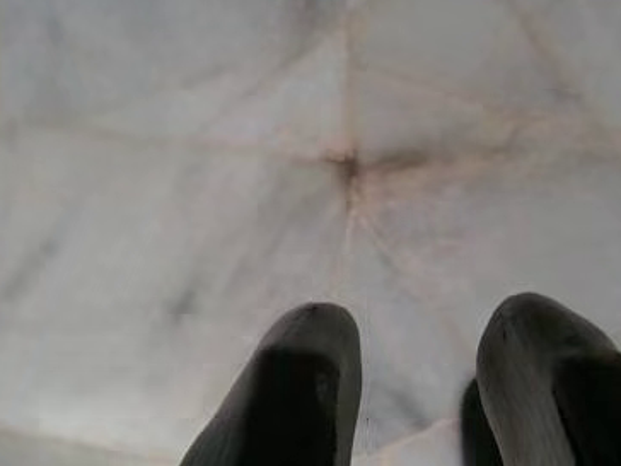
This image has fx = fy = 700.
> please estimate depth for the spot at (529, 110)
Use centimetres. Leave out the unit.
66.9
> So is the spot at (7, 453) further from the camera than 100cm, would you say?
no
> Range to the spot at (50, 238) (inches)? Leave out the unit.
30.6
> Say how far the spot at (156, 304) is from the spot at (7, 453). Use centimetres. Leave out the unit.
22.9
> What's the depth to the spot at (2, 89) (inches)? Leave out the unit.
33.6
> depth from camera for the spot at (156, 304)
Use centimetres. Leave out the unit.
72.0
